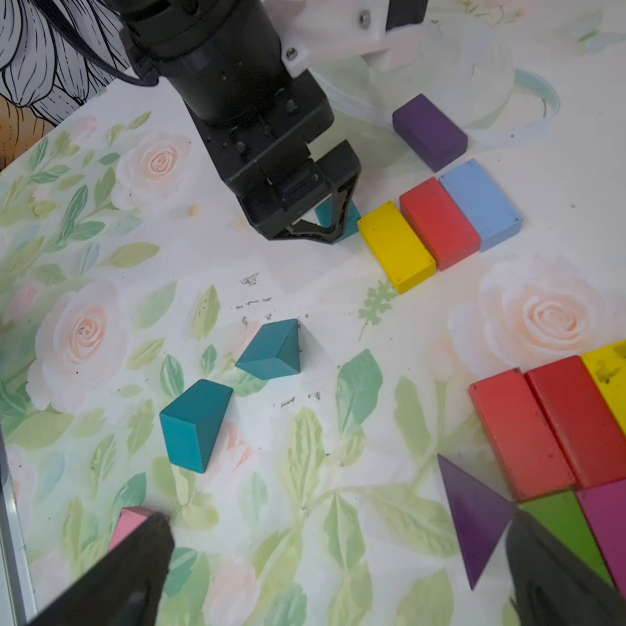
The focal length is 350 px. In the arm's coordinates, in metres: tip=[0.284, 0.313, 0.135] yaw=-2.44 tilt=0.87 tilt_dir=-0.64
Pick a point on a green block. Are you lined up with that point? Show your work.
Green block: at (556, 519)
Going straight down, the gripper lands at: (393, 501)
Offset right in the image: about 0.081 m
Offset up in the image: about -0.005 m
Image right, in the arm's axes = (cos(yaw), sin(yaw)) = (cos(-2.44), sin(-2.44)) = (-0.764, -0.645)
Image up, in the arm's axes = (-sin(yaw), cos(yaw)) = (0.645, -0.764)
Move = offset right * image right + offset up * image up = 0.081 * (-0.764, -0.645) + (-0.005) * (0.645, -0.764) = (-0.065, -0.048) m
New position = tip + move = (0.284, 0.313) + (-0.065, -0.048) = (0.219, 0.265) m
Distance to move = sqrt((-0.065)^2 + (-0.048)^2) = 0.081 m
Lined up (within 0.02 m)? 0.081 >= 0.02, so no
